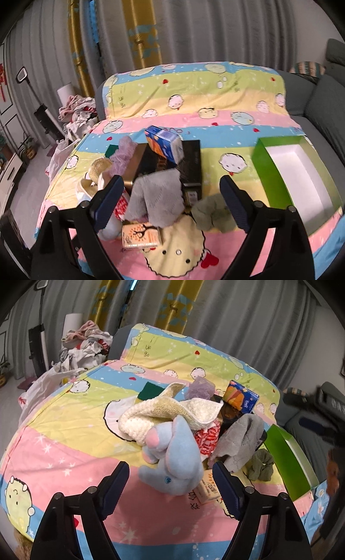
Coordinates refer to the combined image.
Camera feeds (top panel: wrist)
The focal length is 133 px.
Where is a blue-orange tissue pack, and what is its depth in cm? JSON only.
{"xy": [166, 146], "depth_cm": 21.5}
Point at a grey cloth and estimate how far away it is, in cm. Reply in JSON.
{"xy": [160, 198], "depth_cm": 18.4}
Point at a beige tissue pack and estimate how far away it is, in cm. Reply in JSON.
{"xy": [140, 237], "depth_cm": 18.7}
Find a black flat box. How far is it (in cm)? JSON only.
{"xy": [192, 159], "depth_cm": 23.7}
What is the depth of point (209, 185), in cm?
29.0
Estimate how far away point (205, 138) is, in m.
0.423
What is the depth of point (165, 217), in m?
0.196
